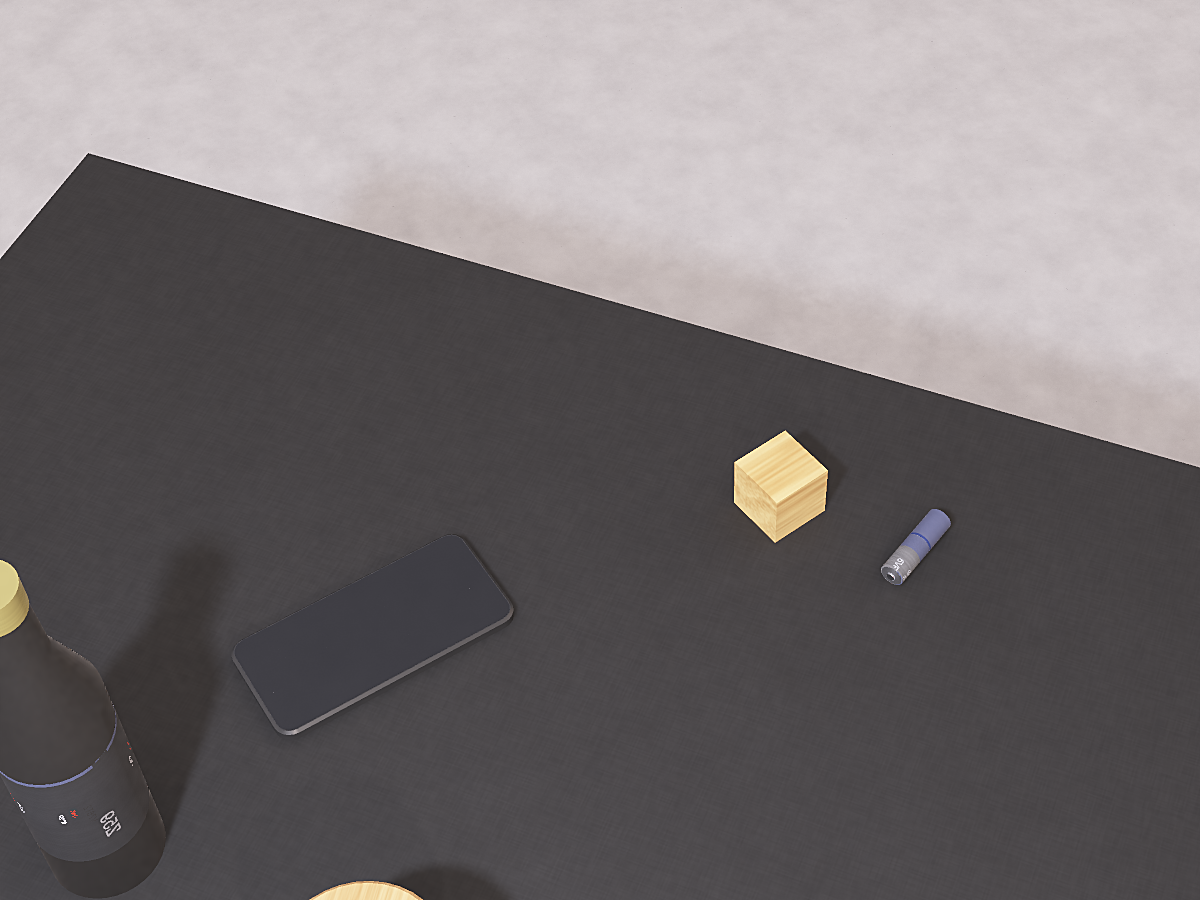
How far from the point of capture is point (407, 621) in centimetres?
110.9

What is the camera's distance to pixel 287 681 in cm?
108.7

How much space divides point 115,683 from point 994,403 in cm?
150.9

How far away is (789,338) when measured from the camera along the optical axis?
8.147 ft

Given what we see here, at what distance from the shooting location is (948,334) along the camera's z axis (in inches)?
97.52

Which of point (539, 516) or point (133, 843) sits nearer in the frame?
point (133, 843)

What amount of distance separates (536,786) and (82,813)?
0.763 ft

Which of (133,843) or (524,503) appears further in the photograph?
(524,503)

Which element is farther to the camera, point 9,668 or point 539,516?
point 539,516

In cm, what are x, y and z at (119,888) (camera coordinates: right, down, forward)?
(-24.3, 22.1, 101.6)

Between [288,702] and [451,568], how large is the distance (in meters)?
0.12

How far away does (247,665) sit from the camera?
109.5cm

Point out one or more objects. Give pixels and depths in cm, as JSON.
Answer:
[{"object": "battery", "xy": [915, 546], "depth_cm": 112.0}]

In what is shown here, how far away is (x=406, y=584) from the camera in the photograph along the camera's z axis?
112.4 cm

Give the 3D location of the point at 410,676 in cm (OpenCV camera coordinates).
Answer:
(-10.3, 12.3, 109.2)

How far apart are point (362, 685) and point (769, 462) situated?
25.8 centimetres

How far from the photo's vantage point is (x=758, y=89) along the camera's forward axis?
9.104ft

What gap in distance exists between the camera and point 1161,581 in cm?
111.6
